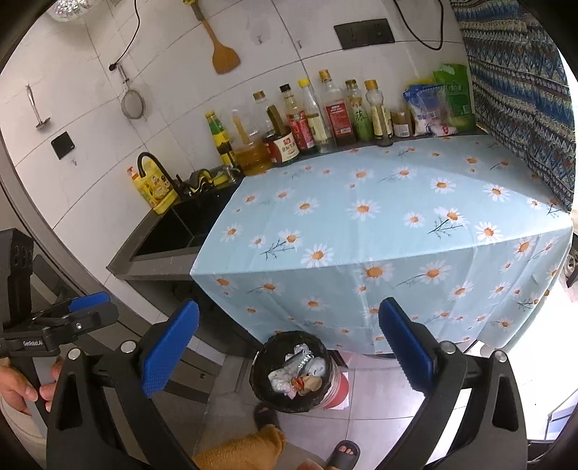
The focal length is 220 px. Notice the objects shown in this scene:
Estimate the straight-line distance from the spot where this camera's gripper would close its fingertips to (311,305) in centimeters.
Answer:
33.7

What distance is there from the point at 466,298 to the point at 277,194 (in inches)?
20.14

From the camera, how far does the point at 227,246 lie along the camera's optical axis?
0.485 metres

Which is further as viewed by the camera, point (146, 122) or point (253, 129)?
point (146, 122)

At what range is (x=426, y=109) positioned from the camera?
0.472m

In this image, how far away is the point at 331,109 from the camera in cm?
56.9

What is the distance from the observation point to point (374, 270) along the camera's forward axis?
0.330 meters

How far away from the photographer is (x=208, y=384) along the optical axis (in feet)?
3.356

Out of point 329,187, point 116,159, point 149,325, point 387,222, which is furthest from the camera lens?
point 149,325

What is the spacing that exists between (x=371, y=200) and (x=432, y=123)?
15.51 inches

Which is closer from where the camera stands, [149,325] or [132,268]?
[132,268]

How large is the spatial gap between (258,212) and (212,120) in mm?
414

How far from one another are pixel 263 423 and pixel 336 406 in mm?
375

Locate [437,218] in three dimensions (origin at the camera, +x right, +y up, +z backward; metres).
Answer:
(0.257, 0.037, -0.314)

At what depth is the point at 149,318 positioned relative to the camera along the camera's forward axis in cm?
79.0

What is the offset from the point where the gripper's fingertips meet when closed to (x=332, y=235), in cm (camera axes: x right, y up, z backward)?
(8.0, 4.4, -25.5)

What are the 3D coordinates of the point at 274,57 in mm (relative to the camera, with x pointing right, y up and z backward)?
(-36, 568, -519)

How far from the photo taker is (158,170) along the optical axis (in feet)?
2.728

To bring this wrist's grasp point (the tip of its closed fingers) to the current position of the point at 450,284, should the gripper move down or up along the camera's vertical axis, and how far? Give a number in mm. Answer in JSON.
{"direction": "down", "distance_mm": 43}

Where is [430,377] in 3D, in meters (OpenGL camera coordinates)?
(0.052, -0.050, -0.056)

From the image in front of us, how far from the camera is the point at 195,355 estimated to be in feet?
3.258

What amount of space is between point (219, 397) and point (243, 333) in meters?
0.629

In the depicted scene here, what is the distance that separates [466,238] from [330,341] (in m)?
0.466

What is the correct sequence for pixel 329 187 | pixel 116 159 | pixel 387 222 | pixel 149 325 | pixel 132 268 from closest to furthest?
pixel 387 222 < pixel 329 187 < pixel 132 268 < pixel 116 159 < pixel 149 325

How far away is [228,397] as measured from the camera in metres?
0.984

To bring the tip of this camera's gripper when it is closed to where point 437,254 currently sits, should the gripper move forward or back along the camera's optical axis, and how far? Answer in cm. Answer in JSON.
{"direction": "forward", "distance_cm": 14.8}

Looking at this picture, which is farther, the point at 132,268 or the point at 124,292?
the point at 124,292
